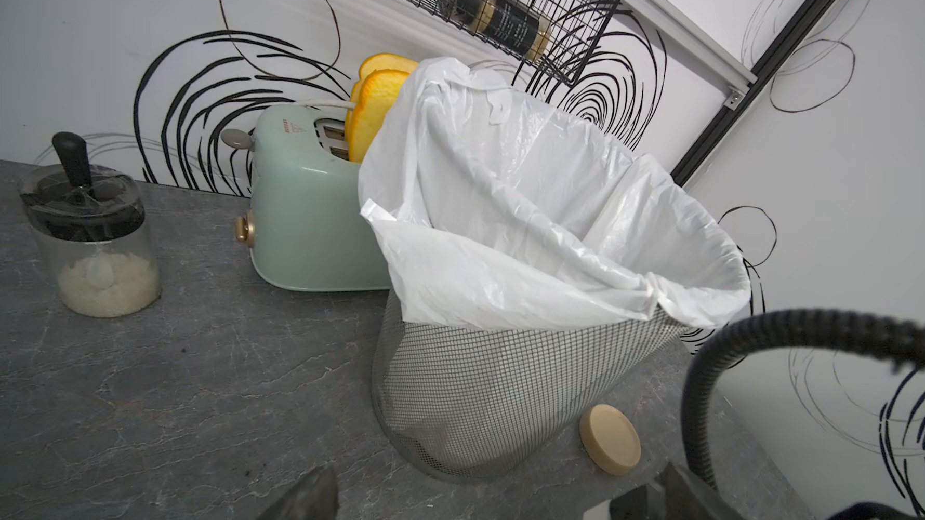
Counting only the direction the gripper points, the basket located at (473, 394) is ahead of the jaw tips by 0.13 m.
Laterally, the lid located at (611, 442) lies away from the gripper tips by 0.15 m to the right.
To center on the basket located at (473, 394), the arm must translate left.
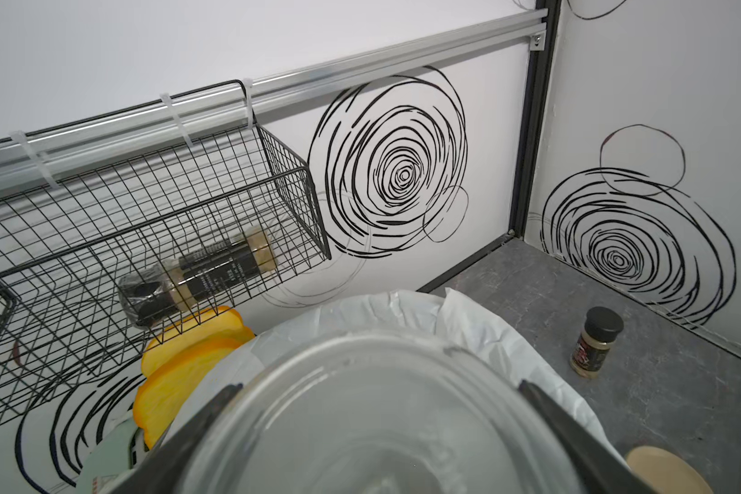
Counting only the direction the gripper points, the black stopper located at (603, 326) is ahead of the jaw tips by 0.24 m.
Laterally, the black stopper located at (603, 326) lies away from the gripper tips by 0.30 m to the right.
